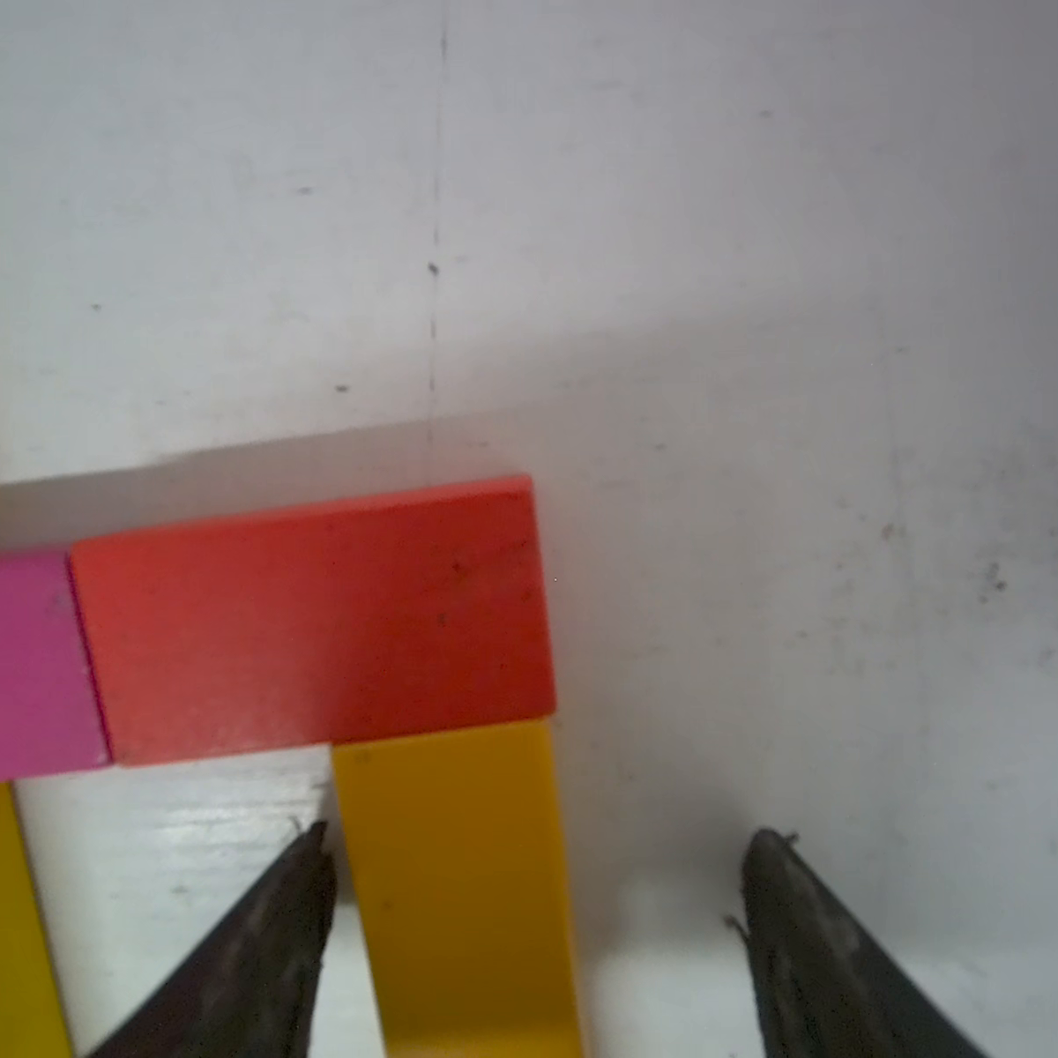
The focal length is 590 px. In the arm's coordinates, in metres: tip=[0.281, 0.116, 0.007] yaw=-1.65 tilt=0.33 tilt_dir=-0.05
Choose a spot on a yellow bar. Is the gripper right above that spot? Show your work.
Yellow bar: at (447, 802)
Spot straight below the gripper: (550, 871)
Error right in the image ≈ -0.015 m
Error up in the image ≈ 0.017 m
Image right, in the arm's axes = (cos(yaw), sin(yaw)) = (cos(-1.65), sin(-1.65)) = (-0.079, -0.997)
Image up, in the arm's axes = (-sin(yaw), cos(yaw)) = (0.997, -0.079)
Move = error right · image right + error up · image up = -0.015 · (-0.079, -0.997) + 0.017 · (0.997, -0.079) = (0.018, 0.014) m
Target = tip + move = (0.281, 0.116) + (0.018, 0.014) = (0.299, 0.130) m
Length of the move = √(0.018² + 0.014²) = 0.023 m
Lined up (within 0.02 m)? 0.023 ≥ 0.02, so no
